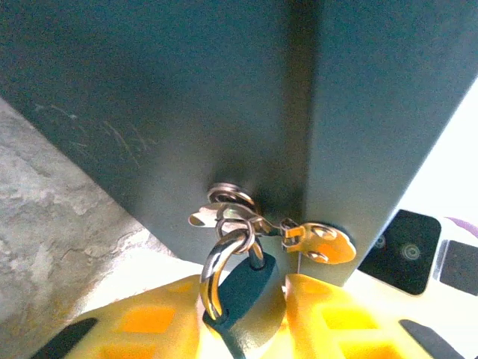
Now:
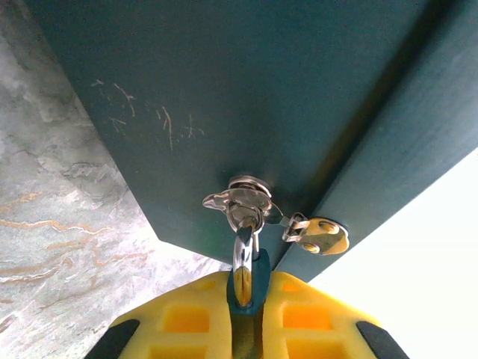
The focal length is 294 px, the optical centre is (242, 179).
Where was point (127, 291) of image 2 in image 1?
hidden
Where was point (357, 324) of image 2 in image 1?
on the gripper
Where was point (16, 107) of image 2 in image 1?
[50, 214]
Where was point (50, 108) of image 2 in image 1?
[81, 199]
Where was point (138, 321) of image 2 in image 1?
on the gripper
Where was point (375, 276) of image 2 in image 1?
hidden
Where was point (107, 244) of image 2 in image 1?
hidden
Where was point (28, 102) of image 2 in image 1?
[59, 205]
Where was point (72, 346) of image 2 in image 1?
out of view
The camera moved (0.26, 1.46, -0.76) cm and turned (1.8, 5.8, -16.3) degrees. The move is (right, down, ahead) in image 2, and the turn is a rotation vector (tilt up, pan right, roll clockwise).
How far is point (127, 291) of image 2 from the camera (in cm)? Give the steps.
Same point in image 1: hidden, so can't triangulate
Depth ≈ 19.5 cm
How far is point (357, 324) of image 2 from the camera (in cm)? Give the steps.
Same point in image 1: it moves with the camera, so can't triangulate
Depth ≈ 6.1 cm
